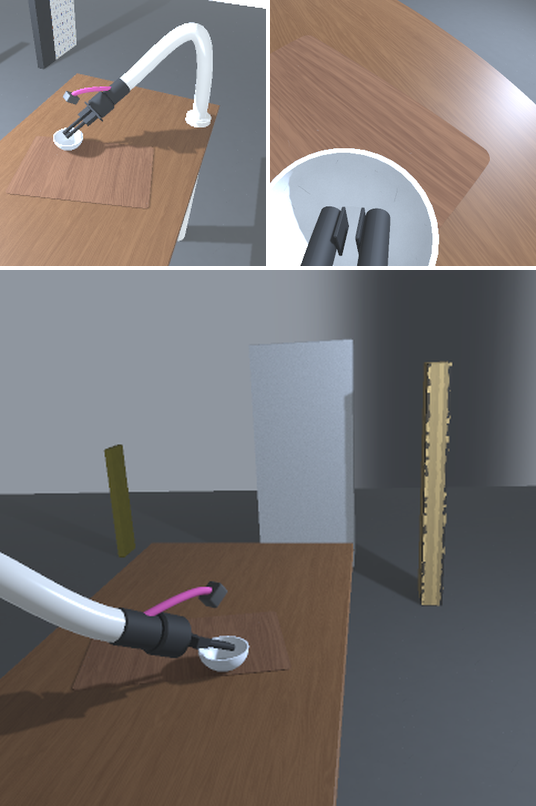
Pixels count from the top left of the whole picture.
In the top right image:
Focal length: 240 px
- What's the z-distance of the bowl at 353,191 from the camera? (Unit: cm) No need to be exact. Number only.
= 14
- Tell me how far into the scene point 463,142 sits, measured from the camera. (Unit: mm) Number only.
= 184
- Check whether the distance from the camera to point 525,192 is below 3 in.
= no
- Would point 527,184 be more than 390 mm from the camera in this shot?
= no
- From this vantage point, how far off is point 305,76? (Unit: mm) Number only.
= 219
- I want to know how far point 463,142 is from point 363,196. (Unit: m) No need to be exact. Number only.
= 0.09
